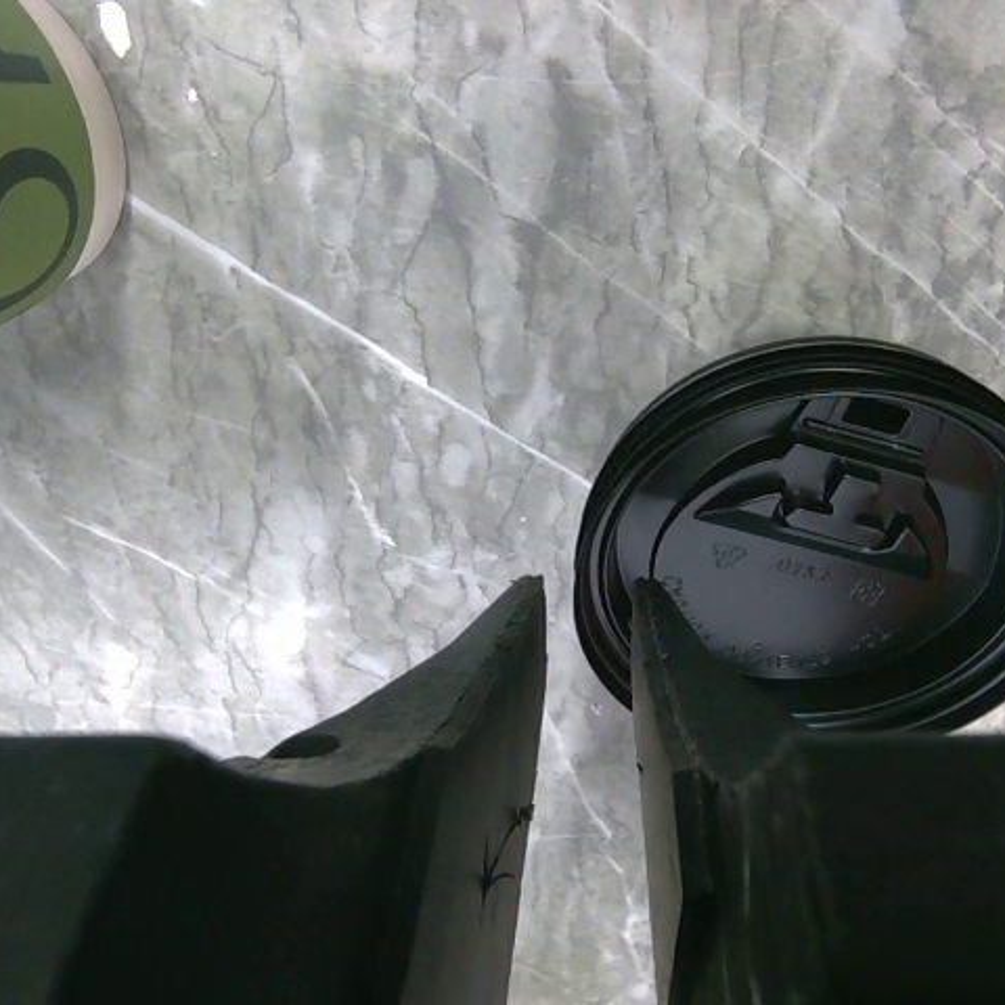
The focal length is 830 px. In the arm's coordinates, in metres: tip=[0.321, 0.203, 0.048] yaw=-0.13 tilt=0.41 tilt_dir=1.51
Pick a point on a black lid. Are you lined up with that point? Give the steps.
Black lid: pixel (830, 534)
Going straight down, the gripper lands at: (591, 547)
Offset right in the image ≈ 0.048 m
Offset up in the image ≈ 0.004 m
Image right, in the arm's axes = (cos(yaw), sin(yaw)) = (cos(-0.13), sin(-0.13)) = (0.992, -0.130)
Image up, in the arm's axes = (-sin(yaw), cos(yaw)) = (0.130, 0.992)
Move = offset right * image right + offset up * image up = 0.048 * (0.992, -0.130) + 0.004 * (0.130, 0.992) = (0.048, -0.002) m
Target = tip + move = (0.321, 0.203) + (0.048, -0.002) = (0.369, 0.201) m
Length of the move = sqrt(0.048^2 + (-0.002)^2) = 0.048 m
Lined up (within 0.02 m)? 0.048 >= 0.02, so no
